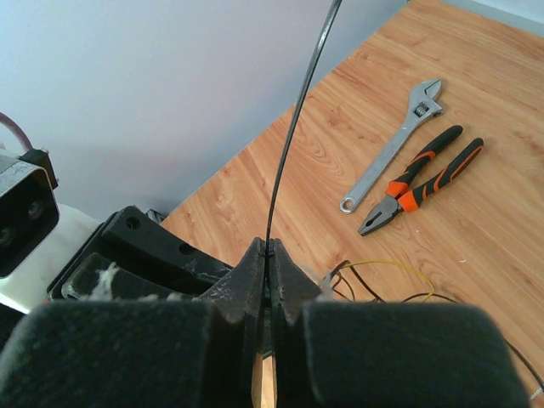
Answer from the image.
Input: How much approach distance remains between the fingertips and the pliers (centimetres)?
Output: 21.0
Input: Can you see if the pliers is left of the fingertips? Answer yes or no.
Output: No.
